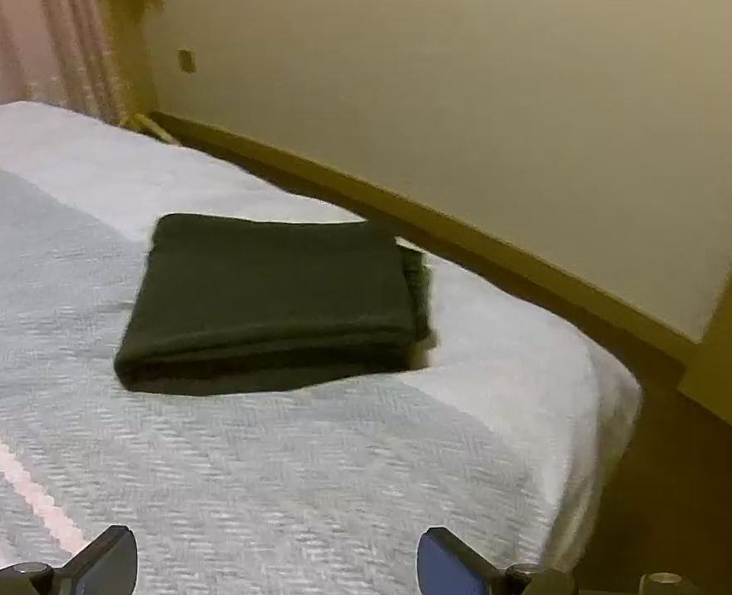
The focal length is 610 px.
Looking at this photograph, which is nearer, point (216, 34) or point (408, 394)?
point (408, 394)

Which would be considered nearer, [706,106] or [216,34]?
[706,106]

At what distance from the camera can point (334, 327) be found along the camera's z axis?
0.56 metres

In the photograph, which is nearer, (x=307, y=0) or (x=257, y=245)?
(x=257, y=245)

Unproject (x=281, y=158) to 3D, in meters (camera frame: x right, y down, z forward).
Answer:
(-0.285, -0.494, 2.091)

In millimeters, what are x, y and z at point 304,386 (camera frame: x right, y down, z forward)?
(-58, 86, 574)

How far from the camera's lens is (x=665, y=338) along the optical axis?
1.45 meters

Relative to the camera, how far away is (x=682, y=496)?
1166 millimetres

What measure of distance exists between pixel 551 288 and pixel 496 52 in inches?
25.53

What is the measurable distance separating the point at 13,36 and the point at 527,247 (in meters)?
1.78

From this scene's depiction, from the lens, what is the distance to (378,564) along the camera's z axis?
1.400ft

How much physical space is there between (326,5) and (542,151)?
2.425 feet

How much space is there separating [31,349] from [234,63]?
160.4 centimetres

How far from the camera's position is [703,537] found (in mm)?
1091

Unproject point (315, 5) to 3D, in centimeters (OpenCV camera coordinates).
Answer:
(-11.5, -86.8, 164.4)

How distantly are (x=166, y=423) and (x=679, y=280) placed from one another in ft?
4.34

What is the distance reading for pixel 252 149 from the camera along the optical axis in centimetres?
215.6

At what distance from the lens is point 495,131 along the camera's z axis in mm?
1550

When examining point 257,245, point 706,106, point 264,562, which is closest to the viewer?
point 264,562

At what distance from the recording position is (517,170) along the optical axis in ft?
5.13

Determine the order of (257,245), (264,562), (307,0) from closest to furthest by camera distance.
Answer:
(264,562), (257,245), (307,0)

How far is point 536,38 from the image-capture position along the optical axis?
1329 millimetres

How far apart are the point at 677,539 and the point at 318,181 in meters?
1.54
